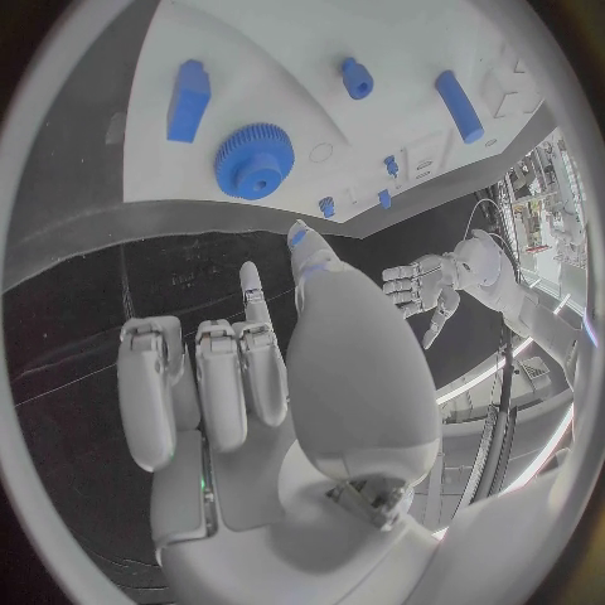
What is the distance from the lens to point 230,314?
2.121ft

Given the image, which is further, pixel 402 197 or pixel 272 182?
pixel 402 197

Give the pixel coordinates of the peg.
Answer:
[458,103]

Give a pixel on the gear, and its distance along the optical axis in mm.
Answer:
[252, 159], 95 mm

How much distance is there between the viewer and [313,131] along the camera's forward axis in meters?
0.103

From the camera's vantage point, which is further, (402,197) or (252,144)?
(402,197)

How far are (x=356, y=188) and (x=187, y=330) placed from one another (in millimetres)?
609

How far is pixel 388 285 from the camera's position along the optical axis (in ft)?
1.011

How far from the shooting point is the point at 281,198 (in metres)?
0.189

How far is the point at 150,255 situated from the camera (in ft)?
1.543

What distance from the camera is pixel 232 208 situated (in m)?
0.175

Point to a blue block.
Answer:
(188, 100)

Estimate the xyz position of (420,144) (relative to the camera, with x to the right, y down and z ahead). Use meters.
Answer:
(0.140, -0.144, 0.130)

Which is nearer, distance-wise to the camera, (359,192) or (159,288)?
(359,192)

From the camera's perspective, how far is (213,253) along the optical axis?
630 mm

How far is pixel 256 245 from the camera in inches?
29.79

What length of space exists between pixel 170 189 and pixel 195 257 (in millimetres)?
567

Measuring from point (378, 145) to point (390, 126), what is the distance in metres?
0.029

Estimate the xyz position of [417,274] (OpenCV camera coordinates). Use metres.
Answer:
(0.242, -0.045, 0.290)

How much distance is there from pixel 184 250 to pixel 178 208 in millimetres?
534
